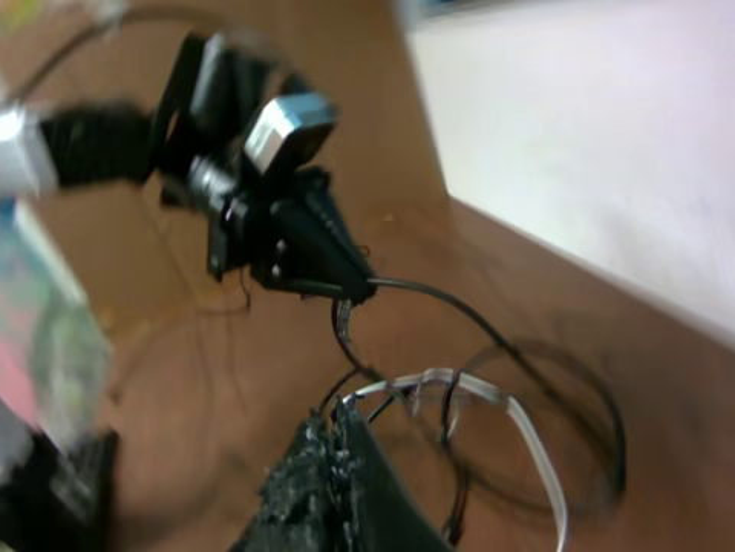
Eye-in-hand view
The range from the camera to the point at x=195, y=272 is 1040 millimeters.
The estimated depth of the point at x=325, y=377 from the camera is 709 millimeters.
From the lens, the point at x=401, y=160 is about 1084 millimeters away.
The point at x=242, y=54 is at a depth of 340 millimeters.
